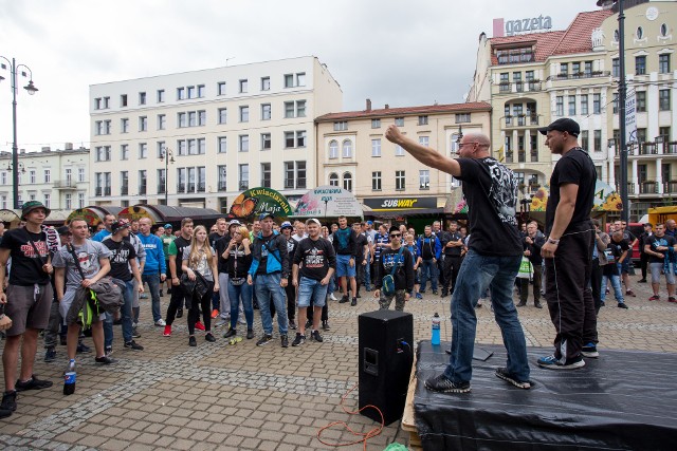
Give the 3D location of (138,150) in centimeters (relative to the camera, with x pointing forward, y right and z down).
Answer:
(4459, -2280, -854)

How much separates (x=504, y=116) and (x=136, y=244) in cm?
3412

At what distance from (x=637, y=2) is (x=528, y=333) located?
4471 cm

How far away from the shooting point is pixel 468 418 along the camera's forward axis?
2.83 metres

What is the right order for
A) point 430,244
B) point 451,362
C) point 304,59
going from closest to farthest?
1. point 451,362
2. point 430,244
3. point 304,59

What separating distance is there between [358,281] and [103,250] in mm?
8096

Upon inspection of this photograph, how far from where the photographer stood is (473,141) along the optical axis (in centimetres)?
324

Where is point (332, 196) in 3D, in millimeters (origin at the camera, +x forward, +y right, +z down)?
(16547, -246, -1205)

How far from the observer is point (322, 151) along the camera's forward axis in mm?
38406

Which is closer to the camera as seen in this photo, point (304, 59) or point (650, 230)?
point (650, 230)

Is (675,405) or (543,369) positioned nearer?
(675,405)

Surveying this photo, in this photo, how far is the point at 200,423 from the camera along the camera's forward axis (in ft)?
12.1

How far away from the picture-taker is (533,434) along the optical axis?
273 cm

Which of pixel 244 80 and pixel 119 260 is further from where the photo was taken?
pixel 244 80

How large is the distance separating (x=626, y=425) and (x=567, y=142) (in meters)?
2.34

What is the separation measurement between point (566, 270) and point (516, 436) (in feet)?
5.18

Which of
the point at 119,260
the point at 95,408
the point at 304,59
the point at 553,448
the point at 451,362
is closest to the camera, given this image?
the point at 553,448

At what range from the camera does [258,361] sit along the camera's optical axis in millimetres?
5422

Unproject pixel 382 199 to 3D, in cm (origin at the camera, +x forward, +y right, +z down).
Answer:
(3650, 409, -246)

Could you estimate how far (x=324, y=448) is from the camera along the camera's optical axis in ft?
10.6

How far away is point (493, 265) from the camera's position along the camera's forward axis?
120 inches

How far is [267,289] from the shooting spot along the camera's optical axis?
20.6 feet

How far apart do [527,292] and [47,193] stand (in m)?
59.9
